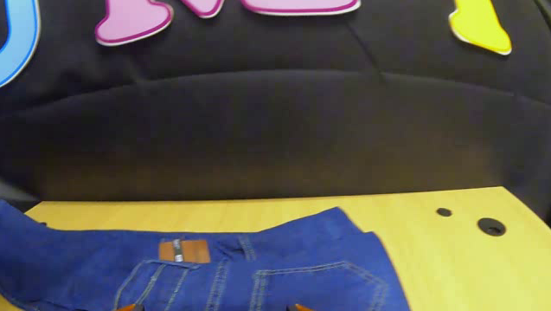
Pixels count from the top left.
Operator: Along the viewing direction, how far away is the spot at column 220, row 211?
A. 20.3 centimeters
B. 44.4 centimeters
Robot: B.
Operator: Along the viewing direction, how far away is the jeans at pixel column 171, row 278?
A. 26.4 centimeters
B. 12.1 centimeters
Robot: A.
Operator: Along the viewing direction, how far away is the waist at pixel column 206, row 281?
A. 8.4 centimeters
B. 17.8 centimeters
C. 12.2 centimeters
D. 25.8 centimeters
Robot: D.
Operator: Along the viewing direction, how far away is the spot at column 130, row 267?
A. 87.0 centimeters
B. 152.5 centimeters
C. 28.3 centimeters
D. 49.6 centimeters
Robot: C.
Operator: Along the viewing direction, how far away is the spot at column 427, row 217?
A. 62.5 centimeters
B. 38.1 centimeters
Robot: B.
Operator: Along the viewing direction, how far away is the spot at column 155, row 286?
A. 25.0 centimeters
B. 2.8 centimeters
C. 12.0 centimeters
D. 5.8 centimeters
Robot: A.
